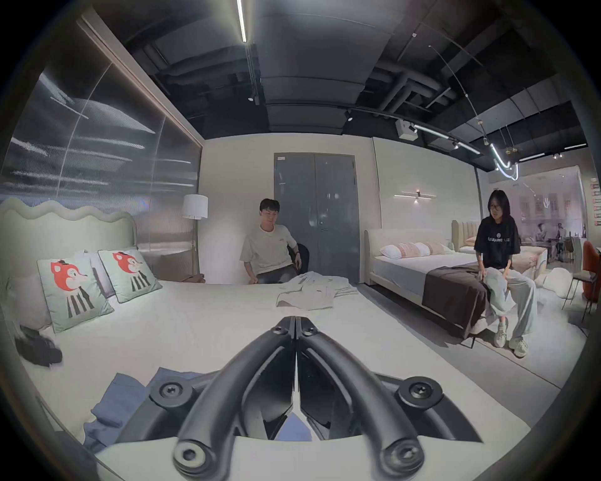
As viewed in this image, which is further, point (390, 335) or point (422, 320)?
point (422, 320)

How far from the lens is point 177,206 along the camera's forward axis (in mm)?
2144

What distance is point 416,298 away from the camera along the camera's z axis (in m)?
1.552

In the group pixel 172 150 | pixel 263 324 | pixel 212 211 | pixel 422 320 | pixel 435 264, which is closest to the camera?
pixel 263 324

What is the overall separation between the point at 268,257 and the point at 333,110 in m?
2.391

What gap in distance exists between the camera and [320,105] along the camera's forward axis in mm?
2107

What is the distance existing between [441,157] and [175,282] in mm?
5372

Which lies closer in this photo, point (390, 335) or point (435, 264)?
point (390, 335)

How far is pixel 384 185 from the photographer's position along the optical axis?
117.66 inches

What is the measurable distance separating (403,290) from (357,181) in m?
2.019

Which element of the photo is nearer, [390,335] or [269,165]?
[390,335]

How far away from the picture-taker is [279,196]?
2874 mm

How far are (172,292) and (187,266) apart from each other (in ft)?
5.262

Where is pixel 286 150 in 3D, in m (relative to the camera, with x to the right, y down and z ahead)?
(-0.241, -1.598, 2.860)

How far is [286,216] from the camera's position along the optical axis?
2.888m

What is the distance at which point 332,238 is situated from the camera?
2961mm

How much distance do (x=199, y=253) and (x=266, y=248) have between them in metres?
1.831

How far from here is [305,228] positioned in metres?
2.919

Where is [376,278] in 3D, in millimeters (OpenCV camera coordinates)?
(1182, 574, 2592)

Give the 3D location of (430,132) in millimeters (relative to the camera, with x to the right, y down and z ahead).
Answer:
(2323, -1941, 2214)

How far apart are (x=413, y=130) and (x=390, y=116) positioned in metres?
0.440

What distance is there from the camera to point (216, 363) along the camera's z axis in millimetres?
403

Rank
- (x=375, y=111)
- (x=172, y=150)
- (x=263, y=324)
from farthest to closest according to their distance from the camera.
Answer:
(x=375, y=111), (x=172, y=150), (x=263, y=324)
